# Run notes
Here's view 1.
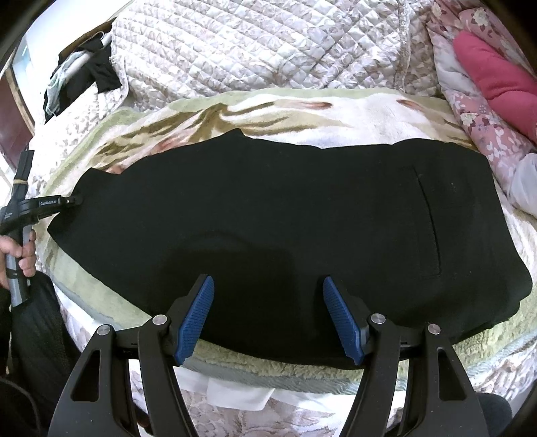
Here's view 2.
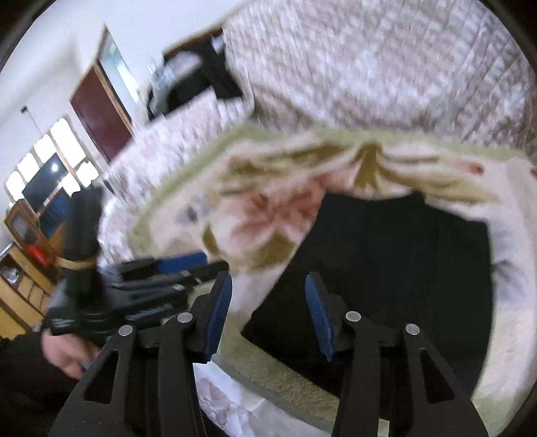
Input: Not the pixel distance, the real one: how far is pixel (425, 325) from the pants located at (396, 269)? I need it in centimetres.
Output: 6.1 cm
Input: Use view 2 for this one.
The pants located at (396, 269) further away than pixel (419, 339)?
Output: yes
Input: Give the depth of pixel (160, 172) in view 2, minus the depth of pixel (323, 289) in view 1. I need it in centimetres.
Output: 31.5 cm
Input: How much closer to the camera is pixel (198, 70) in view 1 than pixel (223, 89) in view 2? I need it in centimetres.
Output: 13.1 cm
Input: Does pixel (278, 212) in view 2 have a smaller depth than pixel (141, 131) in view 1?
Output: yes
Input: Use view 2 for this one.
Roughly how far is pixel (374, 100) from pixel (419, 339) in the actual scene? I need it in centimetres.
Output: 46.4 cm
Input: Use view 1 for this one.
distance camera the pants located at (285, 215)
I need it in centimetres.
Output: 15.4 cm
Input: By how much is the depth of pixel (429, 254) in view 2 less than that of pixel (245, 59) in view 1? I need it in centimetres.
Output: 20.8 cm
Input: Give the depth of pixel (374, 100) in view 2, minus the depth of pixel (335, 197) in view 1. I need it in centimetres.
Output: 19.0 cm
